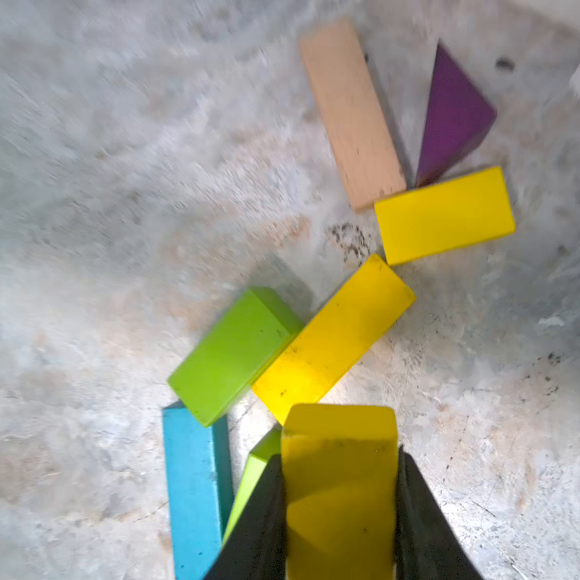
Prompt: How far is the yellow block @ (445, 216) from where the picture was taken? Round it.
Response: 0.15 m.

